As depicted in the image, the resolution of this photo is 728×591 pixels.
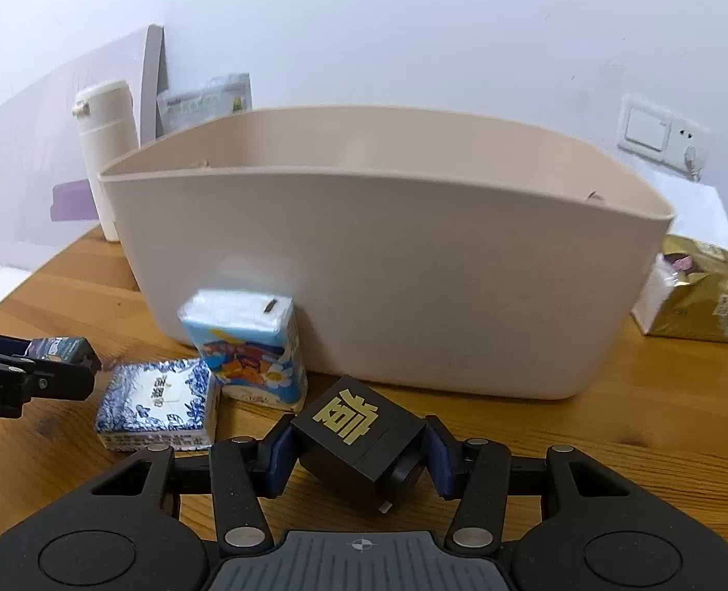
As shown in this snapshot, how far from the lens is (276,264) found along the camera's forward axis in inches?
6.08

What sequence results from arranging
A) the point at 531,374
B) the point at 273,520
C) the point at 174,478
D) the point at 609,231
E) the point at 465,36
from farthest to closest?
1. the point at 465,36
2. the point at 531,374
3. the point at 273,520
4. the point at 609,231
5. the point at 174,478

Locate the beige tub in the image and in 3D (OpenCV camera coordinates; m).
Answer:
(391,293), at (0.011, -0.001, 0.154)

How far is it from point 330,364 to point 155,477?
124 mm

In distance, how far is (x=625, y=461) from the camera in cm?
15.5

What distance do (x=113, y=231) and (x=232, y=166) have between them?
17.5cm

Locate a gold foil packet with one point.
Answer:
(706, 296)

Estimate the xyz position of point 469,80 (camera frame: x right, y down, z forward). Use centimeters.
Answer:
(15.5, -32.2, 49.3)

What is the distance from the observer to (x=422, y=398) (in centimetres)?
19.6

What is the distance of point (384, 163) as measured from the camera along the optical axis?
1.043 feet

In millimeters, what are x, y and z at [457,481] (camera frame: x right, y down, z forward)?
(25, 48, 90)

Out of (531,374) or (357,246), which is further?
(531,374)

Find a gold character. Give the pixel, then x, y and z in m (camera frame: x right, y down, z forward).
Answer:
(345,415), at (-0.006, 0.039, 0.122)

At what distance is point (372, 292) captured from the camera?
15.5 cm

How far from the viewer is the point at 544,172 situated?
0.28 meters

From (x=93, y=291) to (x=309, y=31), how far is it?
1.610 ft

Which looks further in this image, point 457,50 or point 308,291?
point 457,50

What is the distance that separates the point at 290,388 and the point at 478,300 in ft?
0.30

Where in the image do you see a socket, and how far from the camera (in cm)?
(660, 133), 42.8 cm

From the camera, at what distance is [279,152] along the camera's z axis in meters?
0.33

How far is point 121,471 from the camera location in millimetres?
70

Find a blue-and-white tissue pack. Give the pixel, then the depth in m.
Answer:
(158,404), 0.162 m
